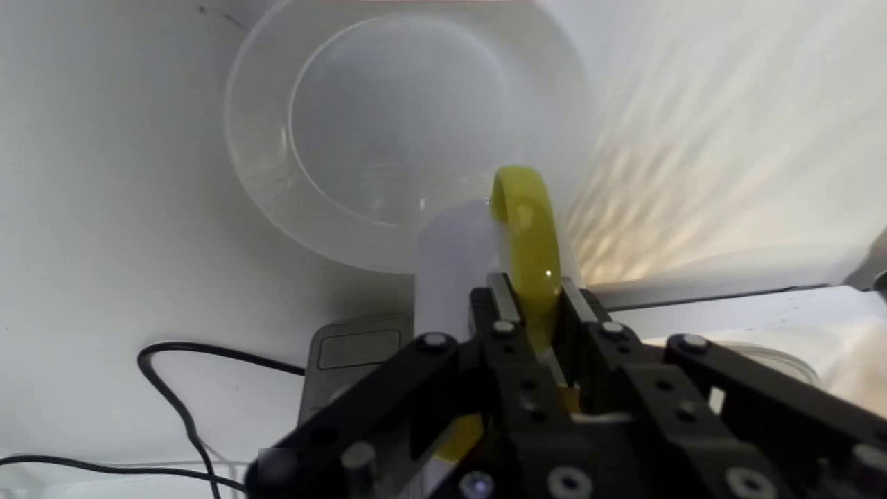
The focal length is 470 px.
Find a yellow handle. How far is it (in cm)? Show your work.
Location: (522, 203)
Endpoints: (510, 166), (554, 330)
Span in pixels = √((554 - 510)² + (330 - 166)²) = 170 px
Real span ≈ 6.3 cm
Distance = focal length · real span / span in pixels = 470 · 6.3 / 170 = 17.4 cm
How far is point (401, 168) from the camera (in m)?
0.276
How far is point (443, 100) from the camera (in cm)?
24.7
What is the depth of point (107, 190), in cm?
28.4
